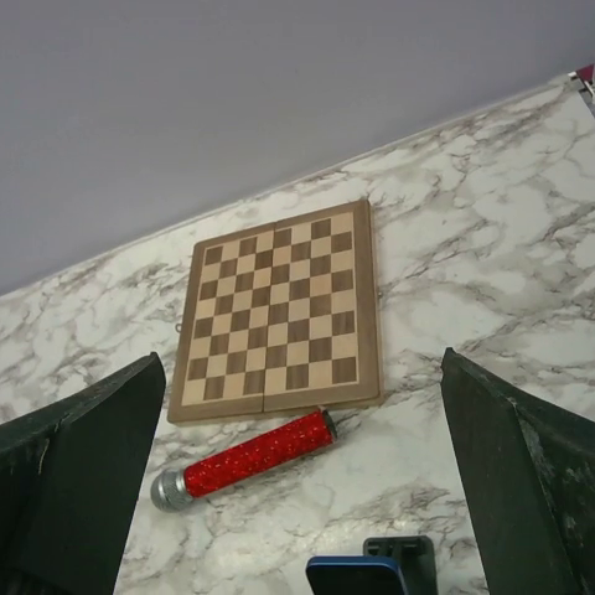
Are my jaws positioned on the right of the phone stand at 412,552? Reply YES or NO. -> NO
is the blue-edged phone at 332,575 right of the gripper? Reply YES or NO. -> YES
